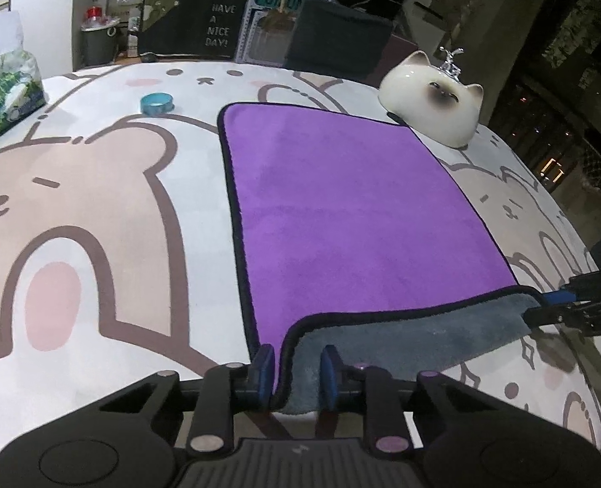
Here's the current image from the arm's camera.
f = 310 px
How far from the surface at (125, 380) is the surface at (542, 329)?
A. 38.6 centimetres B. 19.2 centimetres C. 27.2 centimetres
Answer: A
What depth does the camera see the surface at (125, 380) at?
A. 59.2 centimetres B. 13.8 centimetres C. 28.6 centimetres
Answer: B
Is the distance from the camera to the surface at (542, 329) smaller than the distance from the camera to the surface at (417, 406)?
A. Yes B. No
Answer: B
